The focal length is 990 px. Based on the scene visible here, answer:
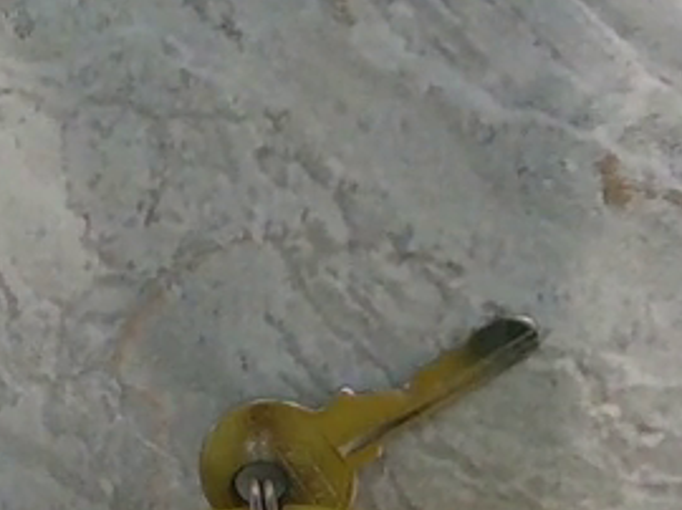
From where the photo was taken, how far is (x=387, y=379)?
9.7cm

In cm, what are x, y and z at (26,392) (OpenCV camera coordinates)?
(-3.4, 1.5, 10.6)

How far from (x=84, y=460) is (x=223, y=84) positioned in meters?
0.042

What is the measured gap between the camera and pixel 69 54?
10.4 cm

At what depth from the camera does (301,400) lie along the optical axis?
3.89 inches

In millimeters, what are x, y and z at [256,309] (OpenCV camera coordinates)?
(-9, 5, 100)

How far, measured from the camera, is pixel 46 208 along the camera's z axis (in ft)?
0.343

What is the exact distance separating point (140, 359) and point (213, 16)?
3.6 centimetres

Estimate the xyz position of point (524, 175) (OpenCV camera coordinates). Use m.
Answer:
(0.017, -0.008, 0.094)

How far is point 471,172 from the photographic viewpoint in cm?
9.5

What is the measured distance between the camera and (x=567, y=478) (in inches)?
3.68

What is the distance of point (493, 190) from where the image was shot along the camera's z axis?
94mm

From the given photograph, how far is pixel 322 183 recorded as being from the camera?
0.321 feet

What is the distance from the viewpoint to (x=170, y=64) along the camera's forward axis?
10.1 centimetres

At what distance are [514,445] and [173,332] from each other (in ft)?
0.116

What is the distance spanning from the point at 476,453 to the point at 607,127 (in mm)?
33
